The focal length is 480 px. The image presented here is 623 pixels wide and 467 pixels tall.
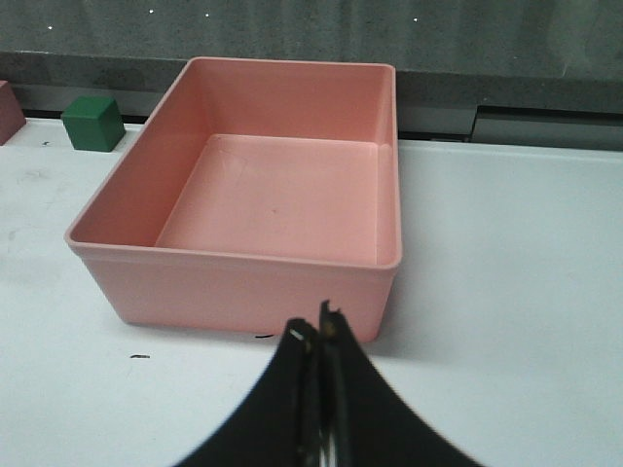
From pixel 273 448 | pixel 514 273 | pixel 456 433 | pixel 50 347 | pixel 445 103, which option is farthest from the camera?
pixel 445 103

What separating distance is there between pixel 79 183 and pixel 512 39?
1.844ft

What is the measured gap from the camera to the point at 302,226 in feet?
1.624

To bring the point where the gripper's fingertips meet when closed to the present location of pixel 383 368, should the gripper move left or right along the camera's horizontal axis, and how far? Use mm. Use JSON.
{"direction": "right", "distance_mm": 56}

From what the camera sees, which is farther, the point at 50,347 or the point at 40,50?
the point at 40,50

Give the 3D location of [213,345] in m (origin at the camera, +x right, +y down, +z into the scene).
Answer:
(-0.078, 0.101, 0.394)

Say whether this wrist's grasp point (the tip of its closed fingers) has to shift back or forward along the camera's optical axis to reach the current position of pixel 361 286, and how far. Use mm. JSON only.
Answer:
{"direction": "forward", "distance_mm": 218}

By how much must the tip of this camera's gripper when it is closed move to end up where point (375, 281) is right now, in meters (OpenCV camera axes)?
(0.043, 0.009, 0.213)

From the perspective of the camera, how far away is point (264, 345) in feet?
1.289

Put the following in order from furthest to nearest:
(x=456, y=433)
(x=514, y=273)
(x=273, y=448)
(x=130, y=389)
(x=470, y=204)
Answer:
(x=470, y=204)
(x=514, y=273)
(x=130, y=389)
(x=456, y=433)
(x=273, y=448)

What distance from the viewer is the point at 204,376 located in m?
0.374

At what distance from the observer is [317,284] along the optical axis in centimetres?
34.0

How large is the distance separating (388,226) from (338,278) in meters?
0.081

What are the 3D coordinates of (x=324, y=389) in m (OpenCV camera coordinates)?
(0.003, 0.033, 0.096)

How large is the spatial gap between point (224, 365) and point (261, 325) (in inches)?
1.65

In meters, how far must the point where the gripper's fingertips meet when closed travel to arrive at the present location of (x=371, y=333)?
0.276

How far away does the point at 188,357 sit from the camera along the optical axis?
0.386 meters

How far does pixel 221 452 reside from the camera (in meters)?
0.065

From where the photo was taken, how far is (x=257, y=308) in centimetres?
37.0

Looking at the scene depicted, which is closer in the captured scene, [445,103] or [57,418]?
[57,418]

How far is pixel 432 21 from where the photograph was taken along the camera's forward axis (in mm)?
665

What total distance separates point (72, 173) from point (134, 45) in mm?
182

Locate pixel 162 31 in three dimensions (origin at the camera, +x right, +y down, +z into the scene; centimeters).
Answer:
(-19.6, -25.6, 64.7)

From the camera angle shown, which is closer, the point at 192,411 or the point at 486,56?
the point at 192,411

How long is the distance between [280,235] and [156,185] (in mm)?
133

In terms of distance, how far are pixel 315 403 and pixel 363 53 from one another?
561mm

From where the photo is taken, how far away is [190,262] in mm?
337
